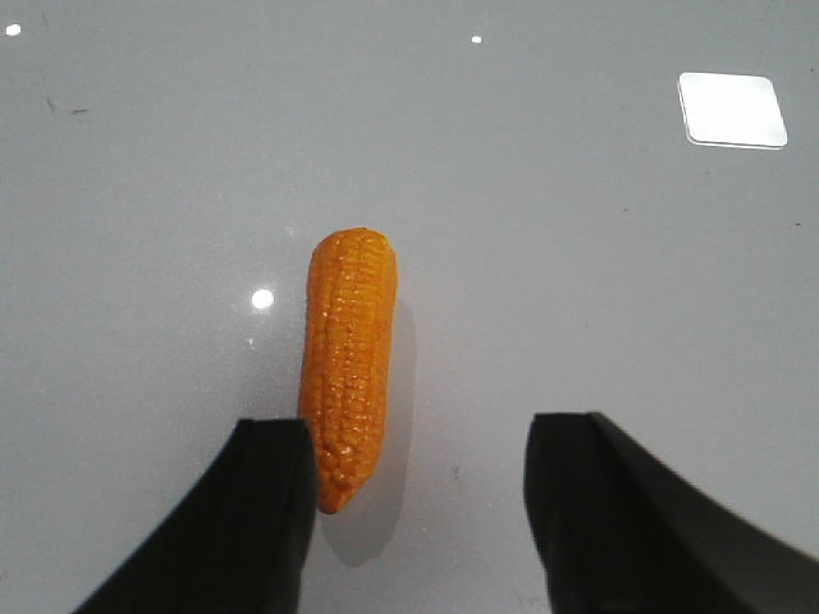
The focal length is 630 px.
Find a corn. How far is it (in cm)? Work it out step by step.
Pixel: (353, 275)
Opposite edges: (336, 511), (355, 229)
Apparent size = sqrt((355 - 336)^2 + (511 - 229)^2) = 283 px
Real size ≈ 13.2 cm
Distance from the camera = focal length * real size / apparent size = 630 * 13.2 / 283 = 29.4 cm
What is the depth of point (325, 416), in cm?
26.8
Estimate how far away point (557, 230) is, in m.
0.366
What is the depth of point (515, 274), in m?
0.351
